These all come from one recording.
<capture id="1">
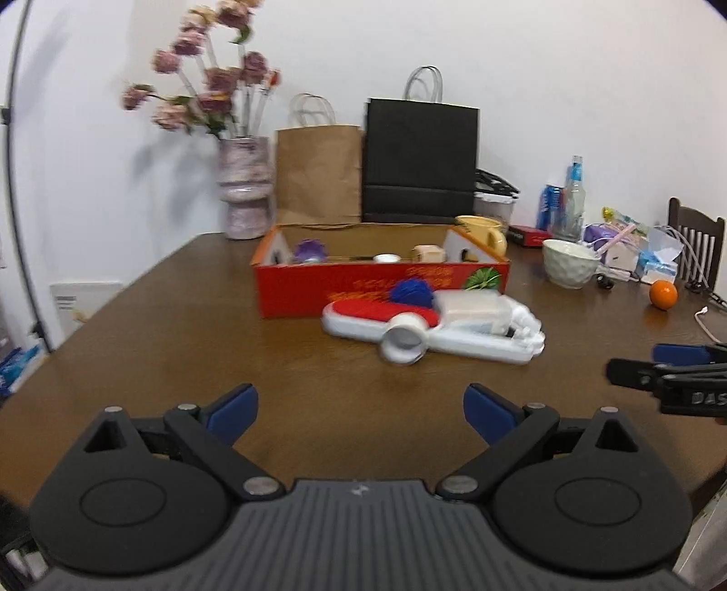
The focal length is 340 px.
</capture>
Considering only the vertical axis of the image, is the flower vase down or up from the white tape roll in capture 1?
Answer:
up
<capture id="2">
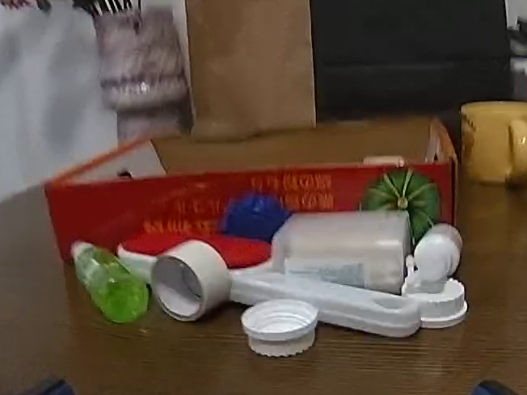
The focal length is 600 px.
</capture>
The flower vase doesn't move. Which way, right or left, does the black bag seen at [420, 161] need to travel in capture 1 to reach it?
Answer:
left
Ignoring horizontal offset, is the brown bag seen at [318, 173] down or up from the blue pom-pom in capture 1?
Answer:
up
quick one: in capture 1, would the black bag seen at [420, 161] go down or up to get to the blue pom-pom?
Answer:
down
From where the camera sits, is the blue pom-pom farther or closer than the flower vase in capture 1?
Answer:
closer
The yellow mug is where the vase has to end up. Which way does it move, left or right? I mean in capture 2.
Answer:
right
